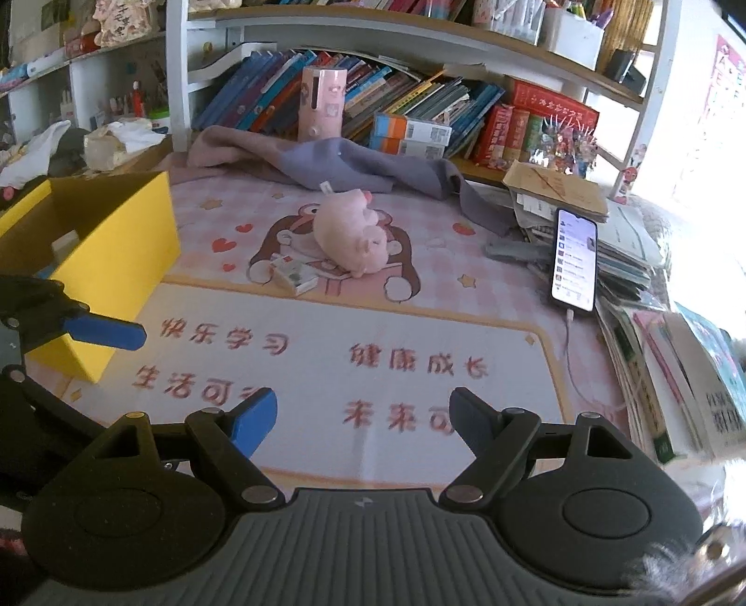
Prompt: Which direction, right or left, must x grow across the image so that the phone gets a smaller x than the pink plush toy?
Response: left

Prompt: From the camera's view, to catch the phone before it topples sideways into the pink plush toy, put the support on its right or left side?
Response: left

